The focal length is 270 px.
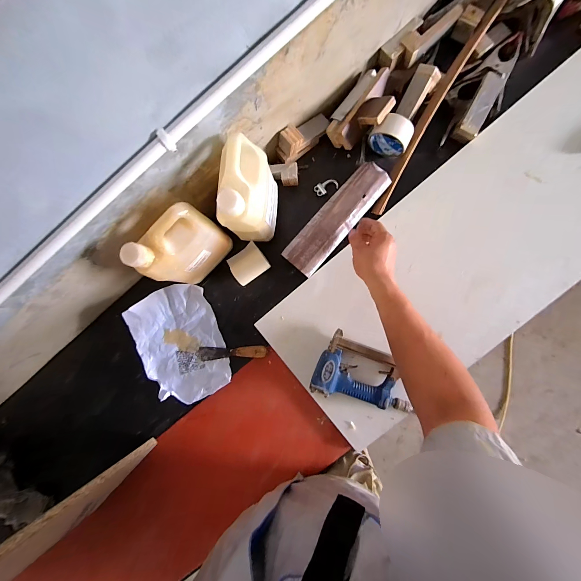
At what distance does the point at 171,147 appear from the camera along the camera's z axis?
1.320ft

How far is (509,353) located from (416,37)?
4.626ft

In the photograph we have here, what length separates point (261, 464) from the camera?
644mm

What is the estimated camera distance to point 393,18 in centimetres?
54.2

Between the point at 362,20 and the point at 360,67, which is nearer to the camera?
the point at 362,20

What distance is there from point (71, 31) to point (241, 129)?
269 mm

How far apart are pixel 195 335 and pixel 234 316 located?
0.369 ft

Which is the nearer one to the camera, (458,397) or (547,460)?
(458,397)

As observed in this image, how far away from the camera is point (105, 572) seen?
2.004 ft

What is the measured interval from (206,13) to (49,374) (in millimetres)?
895

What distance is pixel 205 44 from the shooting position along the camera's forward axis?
1.146 ft

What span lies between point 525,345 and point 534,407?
306 millimetres

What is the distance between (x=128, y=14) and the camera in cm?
27.9

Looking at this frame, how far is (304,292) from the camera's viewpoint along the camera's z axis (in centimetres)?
63.8

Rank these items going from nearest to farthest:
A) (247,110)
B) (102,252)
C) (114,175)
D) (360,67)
(114,175) < (247,110) < (102,252) < (360,67)

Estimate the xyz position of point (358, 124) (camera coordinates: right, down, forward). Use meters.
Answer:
(0.151, -0.367, 0.597)

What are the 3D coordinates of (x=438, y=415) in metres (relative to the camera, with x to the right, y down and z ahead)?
(0.206, 0.175, 0.376)

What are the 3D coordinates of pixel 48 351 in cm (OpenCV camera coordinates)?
(-62.0, 15.6, 68.9)

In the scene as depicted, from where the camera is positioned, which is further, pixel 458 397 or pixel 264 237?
pixel 264 237

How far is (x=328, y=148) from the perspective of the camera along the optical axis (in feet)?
2.140

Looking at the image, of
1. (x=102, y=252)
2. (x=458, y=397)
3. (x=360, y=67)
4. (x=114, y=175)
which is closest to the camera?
(x=458, y=397)

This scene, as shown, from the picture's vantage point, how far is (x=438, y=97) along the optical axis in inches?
23.03

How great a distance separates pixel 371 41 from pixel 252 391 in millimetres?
808
